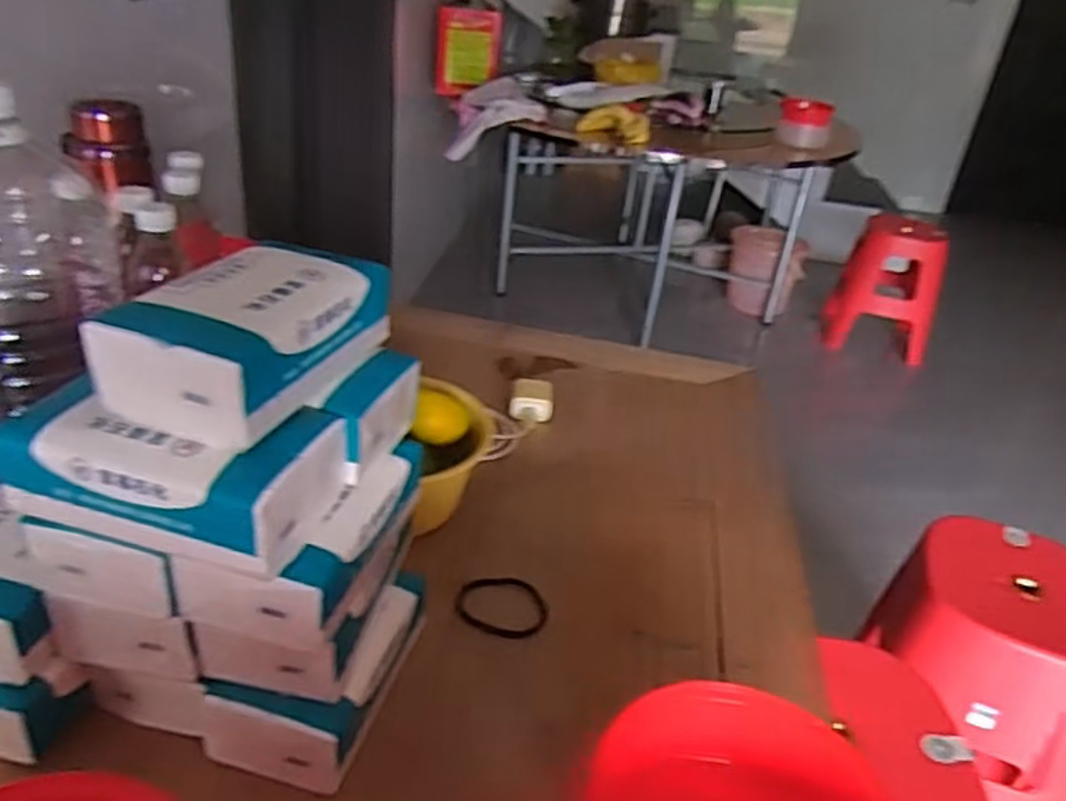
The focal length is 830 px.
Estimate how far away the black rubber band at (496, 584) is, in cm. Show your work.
Opposite edges: (456, 594), (549, 618)
Actual size ≈ 7.9 cm
Apparent size = sqrt((549 - 456)^2 + (618 - 594)^2) = 96 px
Distance = focal length * actual size / apparent size = 830 * 7.9 / 96 = 68.3 cm
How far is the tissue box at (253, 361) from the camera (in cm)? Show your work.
Opposite edges: (103, 404), (389, 274)
Actual size ≈ 18.2 cm
Apparent size = sqrt((389 - 103)^2 + (404 - 274)^2) = 314 px
Distance = focal length * actual size / apparent size = 830 * 18.2 / 314 = 48.1 cm
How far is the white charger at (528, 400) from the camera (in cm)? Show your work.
Opposite edges: (509, 401), (553, 401)
Actual size ≈ 5.1 cm
Apparent size = 553 - 509 = 44 px
Distance = focal length * actual size / apparent size = 830 * 5.1 / 44 = 96.2 cm
